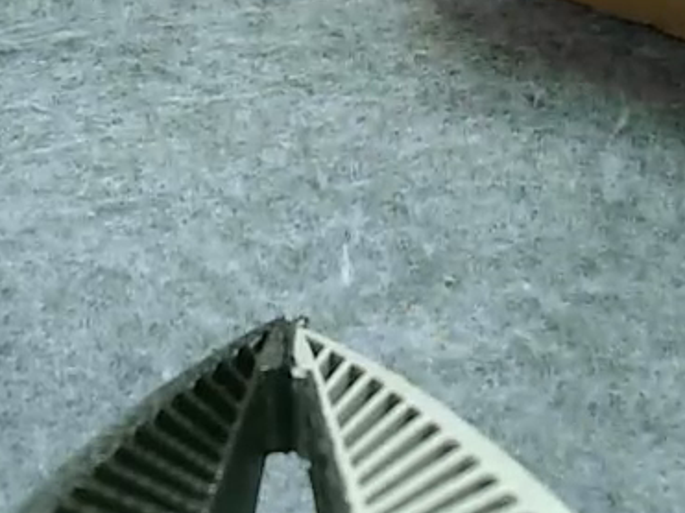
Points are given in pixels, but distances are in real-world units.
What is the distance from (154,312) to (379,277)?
0.159 feet

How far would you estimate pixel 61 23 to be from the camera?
0.654 ft

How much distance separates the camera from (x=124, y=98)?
19.3 centimetres

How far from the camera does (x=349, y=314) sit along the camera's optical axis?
179 millimetres

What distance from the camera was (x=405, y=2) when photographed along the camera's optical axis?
21.1 cm

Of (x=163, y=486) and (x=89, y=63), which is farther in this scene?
(x=89, y=63)

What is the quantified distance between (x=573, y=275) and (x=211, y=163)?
0.085 metres

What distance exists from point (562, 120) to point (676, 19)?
1.67 inches

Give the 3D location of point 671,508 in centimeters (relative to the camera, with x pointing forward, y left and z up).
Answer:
(17.1, -6.6, -5.0)

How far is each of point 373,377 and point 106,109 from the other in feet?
0.361

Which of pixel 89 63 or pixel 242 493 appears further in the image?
pixel 89 63

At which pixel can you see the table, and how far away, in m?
(30,50), 0.196 m

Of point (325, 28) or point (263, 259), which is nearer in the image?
point (263, 259)

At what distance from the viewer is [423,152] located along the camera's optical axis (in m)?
0.195

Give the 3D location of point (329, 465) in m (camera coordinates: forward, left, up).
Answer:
(0.102, 0.002, -0.025)

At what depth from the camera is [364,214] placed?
0.188 meters

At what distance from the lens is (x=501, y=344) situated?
179mm

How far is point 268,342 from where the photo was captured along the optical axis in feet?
0.413
